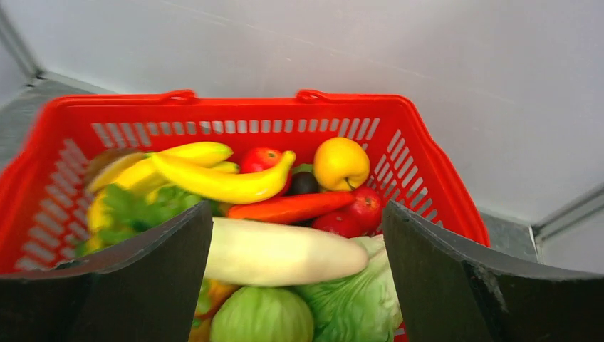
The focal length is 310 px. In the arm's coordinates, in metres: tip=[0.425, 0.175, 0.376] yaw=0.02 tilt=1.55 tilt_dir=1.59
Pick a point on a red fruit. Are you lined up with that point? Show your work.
Red fruit: pixel (336, 222)
Going straight down, the gripper lands at: (275, 304)
Gap right in the picture ≈ 0.074 m
Gap up in the picture ≈ 0.113 m
Picture right, in the arm's axes = (cos(yaw), sin(yaw)) = (cos(0.02), sin(0.02)) = (1.000, 0.020)
Picture up, in the arm's axes = (-sin(yaw), cos(yaw)) = (-0.020, 1.000)
Move = gap right * picture right + gap up * picture up = 0.074 * (1.000, 0.020) + 0.113 * (-0.020, 1.000) = (0.072, 0.114) m
Goal = tip + move = (0.425, 0.175) + (0.072, 0.114) = (0.497, 0.289) m
Distance to move = sqrt(0.072^2 + 0.114^2) = 0.135 m
Lined up (within 0.02 m)? 0.135 >= 0.02, so no
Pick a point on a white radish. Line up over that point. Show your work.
White radish: pixel (265, 254)
Going straight down, the gripper lands at: (275, 304)
Gap right in the picture ≈ -0.013 m
Gap up in the picture ≈ 0.039 m
Picture right, in the arm's axes = (cos(yaw), sin(yaw)) = (cos(0.02), sin(0.02)) = (1.000, 0.020)
Picture up, in the arm's axes = (-sin(yaw), cos(yaw)) = (-0.020, 1.000)
Move = gap right * picture right + gap up * picture up = -0.013 * (1.000, 0.020) + 0.039 * (-0.020, 1.000) = (-0.014, 0.039) m
Goal = tip + move = (0.425, 0.175) + (-0.014, 0.039) = (0.411, 0.214) m
Distance to move = sqrt((-0.014)^2 + 0.039^2) = 0.041 m
Already lined up (within 0.02 m)? 0.041 >= 0.02, so no
